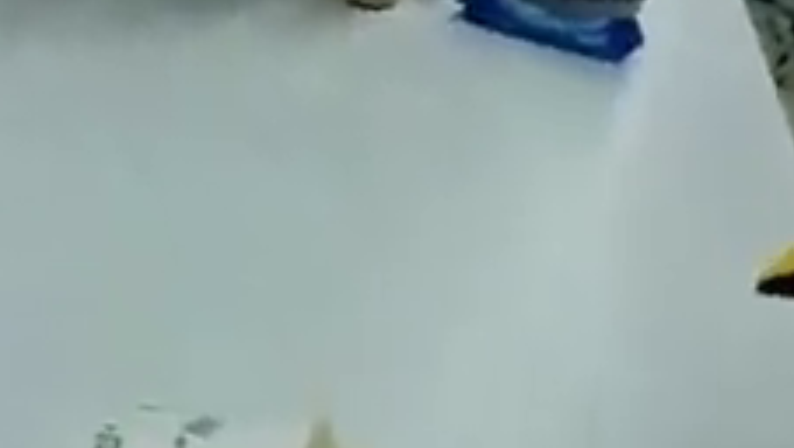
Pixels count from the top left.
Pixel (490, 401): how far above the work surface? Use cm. 0.0 cm
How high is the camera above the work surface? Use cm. 22.6 cm
